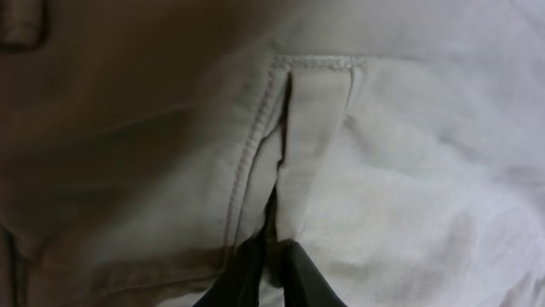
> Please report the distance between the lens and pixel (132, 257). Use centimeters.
8.3 cm
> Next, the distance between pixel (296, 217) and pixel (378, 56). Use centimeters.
5.9 cm
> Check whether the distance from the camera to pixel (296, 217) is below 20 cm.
Yes
